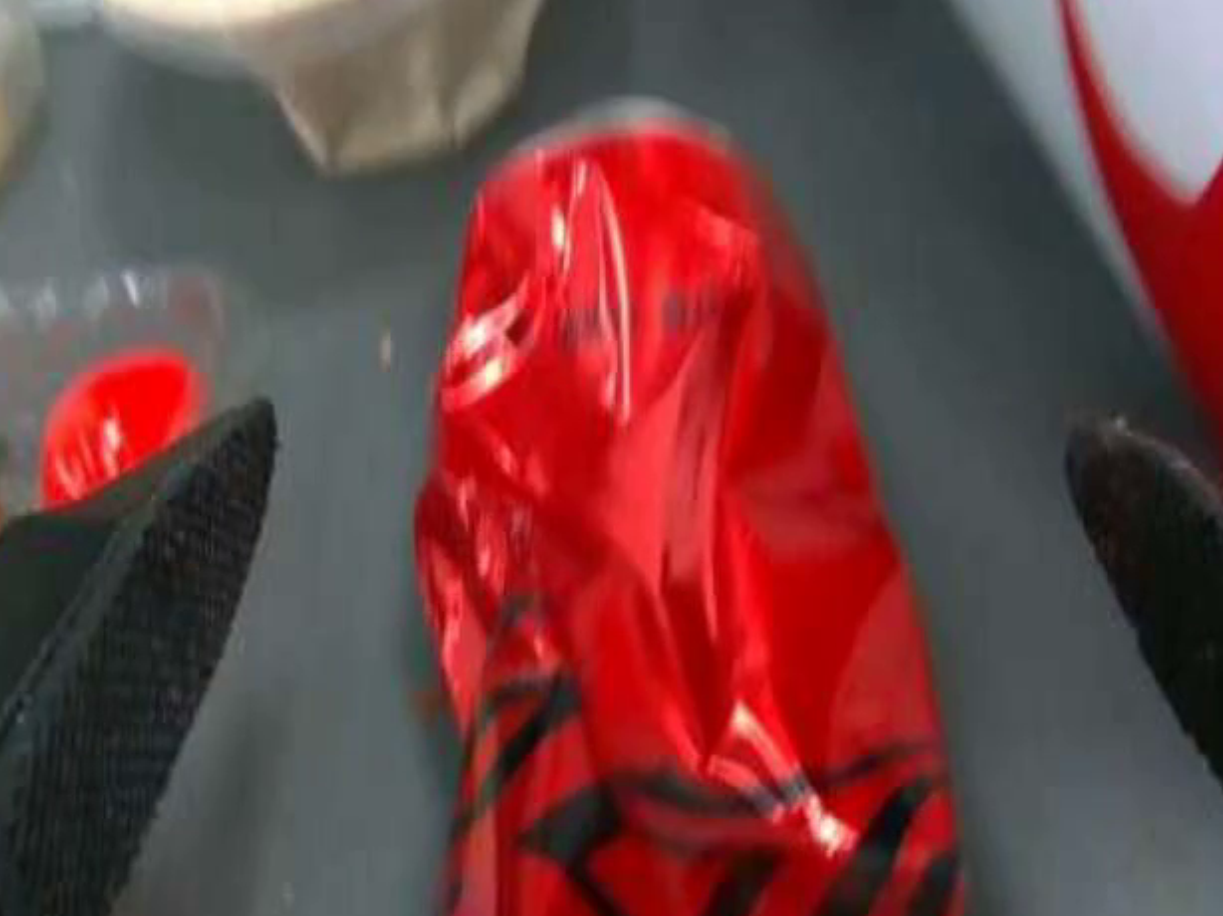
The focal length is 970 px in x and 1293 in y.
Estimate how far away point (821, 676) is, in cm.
12.5
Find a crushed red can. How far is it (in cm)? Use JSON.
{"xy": [704, 849], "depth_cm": 11.0}
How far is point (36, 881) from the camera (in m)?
0.074
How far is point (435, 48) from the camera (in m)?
0.228
